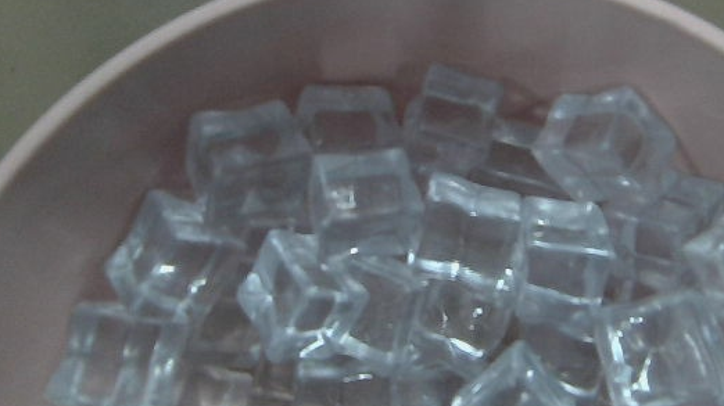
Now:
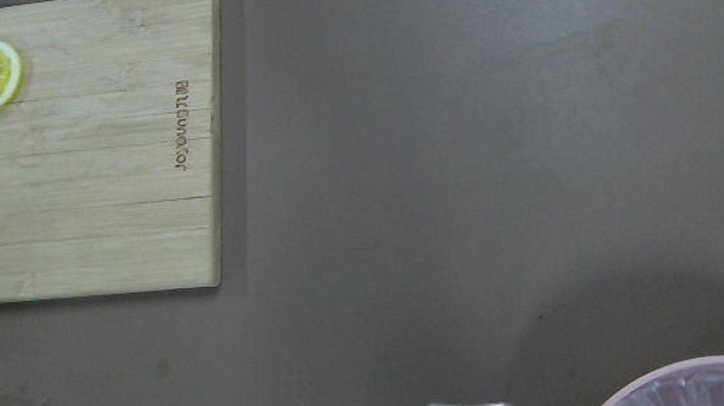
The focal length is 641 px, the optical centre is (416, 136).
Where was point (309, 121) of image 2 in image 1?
out of view
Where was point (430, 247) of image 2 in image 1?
out of view
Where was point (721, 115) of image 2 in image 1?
out of view
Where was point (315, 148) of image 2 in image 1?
out of view
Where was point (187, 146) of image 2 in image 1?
out of view
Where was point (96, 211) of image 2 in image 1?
out of view
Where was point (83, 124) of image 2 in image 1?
out of view
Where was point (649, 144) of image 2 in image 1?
out of view
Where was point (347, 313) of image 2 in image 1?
out of view
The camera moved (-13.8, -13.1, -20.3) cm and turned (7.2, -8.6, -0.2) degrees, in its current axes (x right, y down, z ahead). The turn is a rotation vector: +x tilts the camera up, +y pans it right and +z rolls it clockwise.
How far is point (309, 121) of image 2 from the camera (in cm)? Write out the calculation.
In image 1: out of view, so can't triangulate
Depth by eye ≈ 48.8 cm
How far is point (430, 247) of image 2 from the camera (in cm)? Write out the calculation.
In image 1: out of view, so can't triangulate
Depth by eye ≈ 45.4 cm
